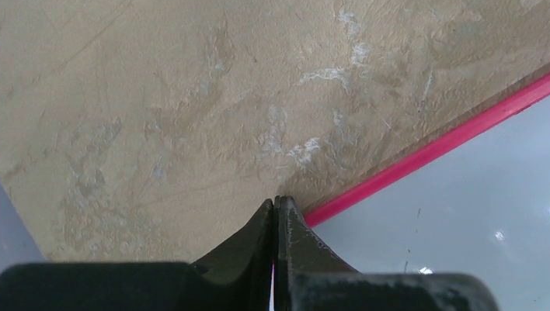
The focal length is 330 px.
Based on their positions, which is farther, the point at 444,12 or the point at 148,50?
the point at 148,50

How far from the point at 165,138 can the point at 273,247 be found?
0.10 metres

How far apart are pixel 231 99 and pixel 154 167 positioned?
6.2 cm

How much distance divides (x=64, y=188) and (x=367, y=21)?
8.08 inches

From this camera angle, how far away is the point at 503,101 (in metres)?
0.11

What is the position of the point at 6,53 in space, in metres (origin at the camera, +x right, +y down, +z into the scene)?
(-0.162, -0.062, 0.212)

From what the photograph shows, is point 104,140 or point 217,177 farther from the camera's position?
point 104,140

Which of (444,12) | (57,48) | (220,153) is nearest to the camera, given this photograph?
(444,12)

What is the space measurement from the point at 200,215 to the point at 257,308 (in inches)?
4.39

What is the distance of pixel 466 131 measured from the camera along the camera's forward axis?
11.6 cm

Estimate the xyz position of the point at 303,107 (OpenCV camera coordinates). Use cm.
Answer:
(1.2, -2.1, 14.1)

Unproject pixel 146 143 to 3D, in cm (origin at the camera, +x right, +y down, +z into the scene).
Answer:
(-6.8, -0.7, 18.2)

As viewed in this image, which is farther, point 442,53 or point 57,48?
point 57,48

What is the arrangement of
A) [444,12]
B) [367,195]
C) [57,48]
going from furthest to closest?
[57,48] > [367,195] > [444,12]

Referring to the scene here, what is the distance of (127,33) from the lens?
6.72 inches

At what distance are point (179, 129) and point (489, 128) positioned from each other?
13.7 cm

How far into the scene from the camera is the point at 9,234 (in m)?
0.26

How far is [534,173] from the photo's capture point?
0.11 meters

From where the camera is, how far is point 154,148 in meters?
0.18

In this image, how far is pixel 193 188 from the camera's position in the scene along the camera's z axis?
0.577 ft

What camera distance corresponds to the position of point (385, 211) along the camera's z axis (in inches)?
5.31

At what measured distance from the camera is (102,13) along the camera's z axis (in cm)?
17.5

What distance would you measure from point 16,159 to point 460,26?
0.27 meters
